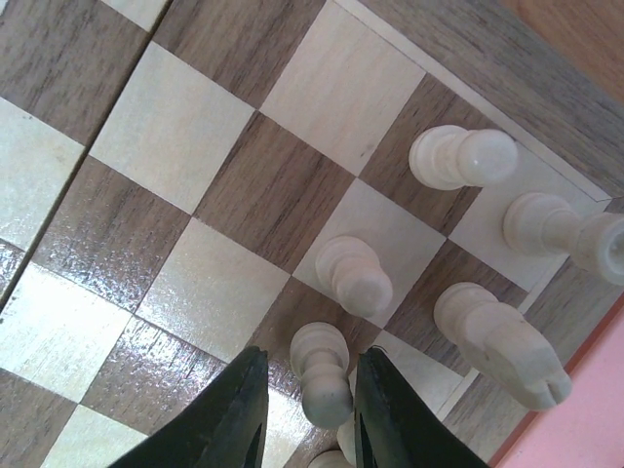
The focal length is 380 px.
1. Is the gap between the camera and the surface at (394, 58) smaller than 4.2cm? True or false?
false
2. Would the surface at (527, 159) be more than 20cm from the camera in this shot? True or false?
false
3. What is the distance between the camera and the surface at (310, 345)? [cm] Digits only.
9.5
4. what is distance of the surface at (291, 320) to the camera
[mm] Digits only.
103
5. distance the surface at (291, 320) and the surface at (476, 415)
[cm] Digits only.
6.5
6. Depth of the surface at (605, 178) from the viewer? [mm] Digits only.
102
